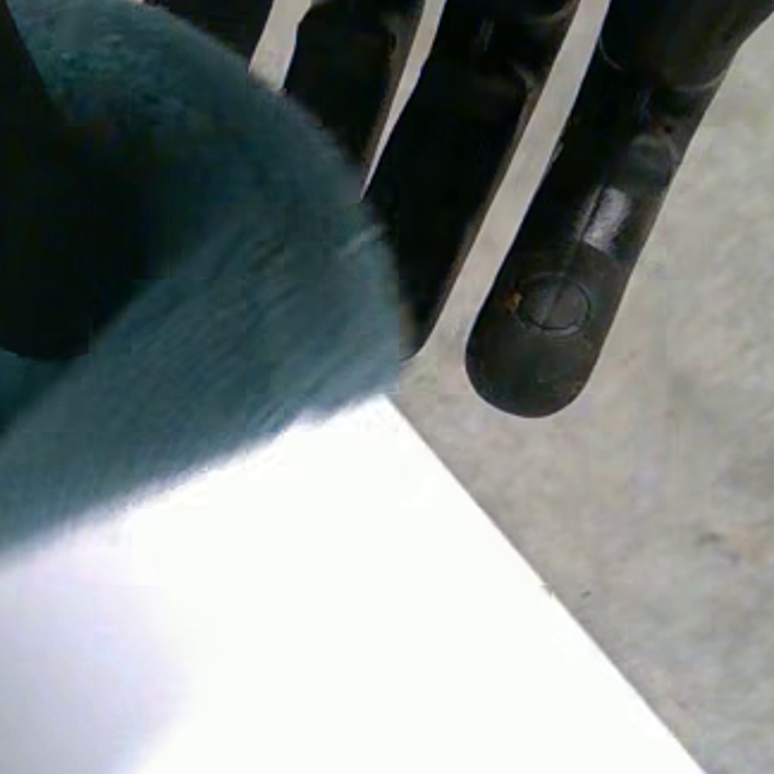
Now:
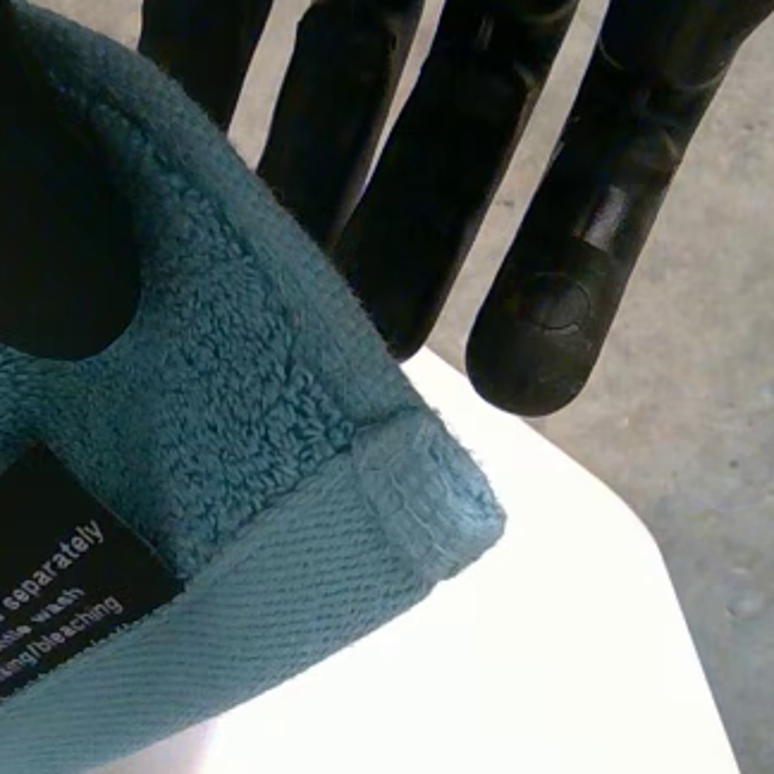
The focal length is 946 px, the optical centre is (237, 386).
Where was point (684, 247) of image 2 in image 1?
out of view
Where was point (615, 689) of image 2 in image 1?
out of view
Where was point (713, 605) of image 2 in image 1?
out of view
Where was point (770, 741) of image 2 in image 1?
out of view
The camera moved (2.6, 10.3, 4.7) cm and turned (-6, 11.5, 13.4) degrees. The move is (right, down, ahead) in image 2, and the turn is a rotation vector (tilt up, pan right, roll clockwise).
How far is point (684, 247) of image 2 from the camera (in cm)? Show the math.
In image 1: out of view, so can't triangulate
Depth by eye ~ 60.7 cm
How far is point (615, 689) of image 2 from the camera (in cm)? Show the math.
In image 1: out of view, so can't triangulate
Depth by eye ~ 43.2 cm
